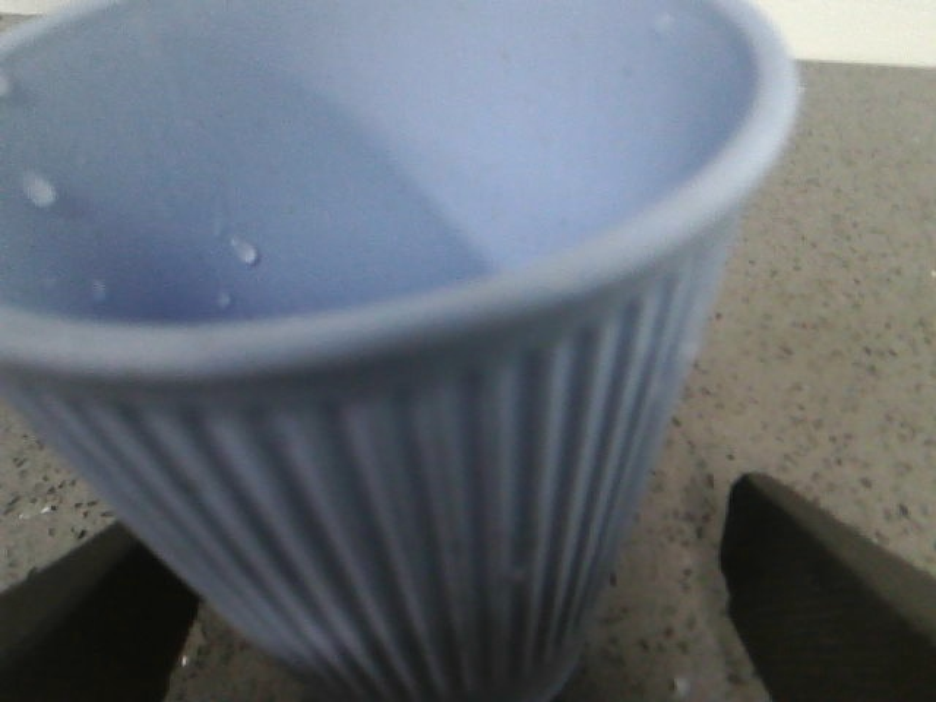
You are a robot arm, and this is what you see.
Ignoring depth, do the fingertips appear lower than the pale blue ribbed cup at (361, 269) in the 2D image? yes
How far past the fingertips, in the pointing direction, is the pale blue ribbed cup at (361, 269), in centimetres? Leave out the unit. 1.8
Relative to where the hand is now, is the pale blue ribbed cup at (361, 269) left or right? left
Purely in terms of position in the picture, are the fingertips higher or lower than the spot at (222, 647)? higher
